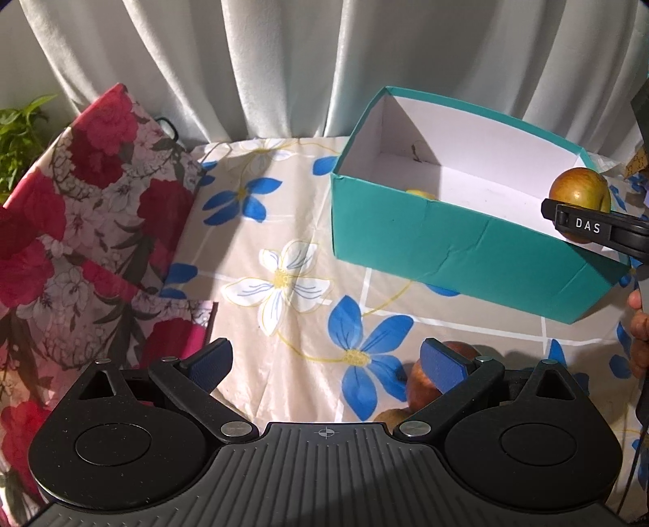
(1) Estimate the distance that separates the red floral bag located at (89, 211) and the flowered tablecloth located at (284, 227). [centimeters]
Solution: Estimated: 22.0 cm.
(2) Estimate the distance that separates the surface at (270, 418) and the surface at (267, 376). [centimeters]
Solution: Estimated: 3.8 cm.
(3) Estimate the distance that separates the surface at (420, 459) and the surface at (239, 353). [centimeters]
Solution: Estimated: 23.4 cm.
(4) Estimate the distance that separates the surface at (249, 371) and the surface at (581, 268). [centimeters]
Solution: Estimated: 30.4 cm.
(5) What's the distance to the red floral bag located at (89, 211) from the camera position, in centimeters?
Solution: Somewhere near 24.1 cm.
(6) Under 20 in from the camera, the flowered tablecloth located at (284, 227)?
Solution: Yep
